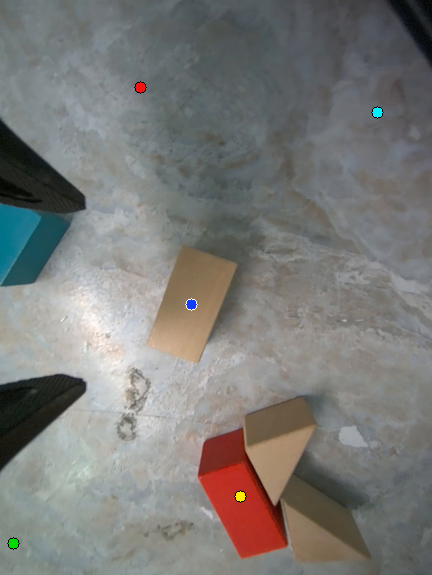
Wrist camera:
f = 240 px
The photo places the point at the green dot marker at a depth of 18.9 cm.
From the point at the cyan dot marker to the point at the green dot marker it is 39.1 cm.
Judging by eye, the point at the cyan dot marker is 14.0 cm from the camera.
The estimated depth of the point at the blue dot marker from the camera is 12.9 cm.
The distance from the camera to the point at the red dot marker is 14.8 cm.
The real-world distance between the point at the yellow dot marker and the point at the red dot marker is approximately 25.2 cm.
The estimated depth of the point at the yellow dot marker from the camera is 14.1 cm.
